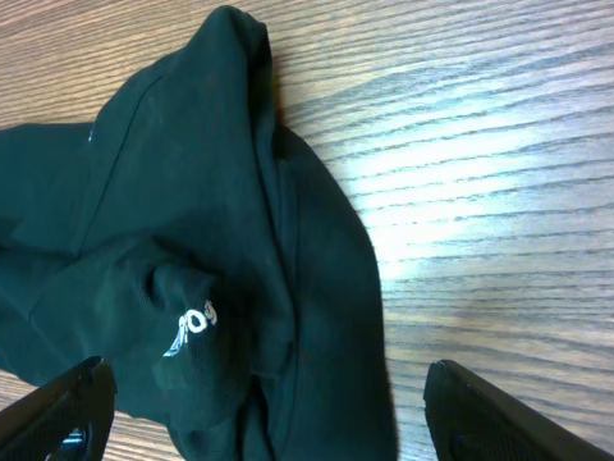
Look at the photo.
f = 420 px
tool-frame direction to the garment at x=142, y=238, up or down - Down.
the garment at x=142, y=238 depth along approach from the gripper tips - 0.131 m.
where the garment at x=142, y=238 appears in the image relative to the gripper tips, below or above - Above.
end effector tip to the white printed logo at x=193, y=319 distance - 0.081 m.
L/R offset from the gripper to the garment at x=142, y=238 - Left 0.069 m.
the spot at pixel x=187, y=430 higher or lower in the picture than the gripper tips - Lower.
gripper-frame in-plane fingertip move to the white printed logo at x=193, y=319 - Left 0.031 m / down 0.033 m.
